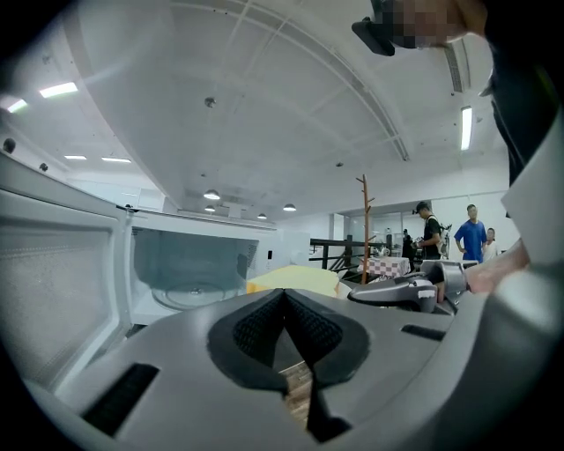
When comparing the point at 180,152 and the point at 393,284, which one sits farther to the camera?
the point at 180,152

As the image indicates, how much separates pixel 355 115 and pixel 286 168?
2.617 metres

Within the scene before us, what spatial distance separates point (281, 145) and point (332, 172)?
2.084 metres

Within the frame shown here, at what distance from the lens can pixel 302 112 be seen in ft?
7.374

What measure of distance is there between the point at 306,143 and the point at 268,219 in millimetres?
4854

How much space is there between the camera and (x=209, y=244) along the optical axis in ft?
1.585

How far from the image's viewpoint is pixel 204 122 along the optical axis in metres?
2.321

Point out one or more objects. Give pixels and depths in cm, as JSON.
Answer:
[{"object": "wooden coat stand", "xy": [367, 225], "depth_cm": 117.2}, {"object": "checked table", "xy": [386, 263], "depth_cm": 162.2}]

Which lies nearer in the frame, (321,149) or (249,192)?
(321,149)

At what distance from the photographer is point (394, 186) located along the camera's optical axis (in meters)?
3.091

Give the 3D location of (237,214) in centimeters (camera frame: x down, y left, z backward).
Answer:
(-59.8, 220.4, -652.2)

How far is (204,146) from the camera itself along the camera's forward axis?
9.996ft

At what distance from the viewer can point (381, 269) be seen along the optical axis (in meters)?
1.674

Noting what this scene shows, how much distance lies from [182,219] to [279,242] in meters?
0.222

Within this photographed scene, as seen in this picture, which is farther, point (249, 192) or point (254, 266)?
point (249, 192)

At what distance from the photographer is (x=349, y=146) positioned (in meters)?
3.058

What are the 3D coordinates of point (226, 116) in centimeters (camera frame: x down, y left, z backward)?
(-236.6, 117.0, -228.3)

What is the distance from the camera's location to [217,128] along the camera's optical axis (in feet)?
8.321
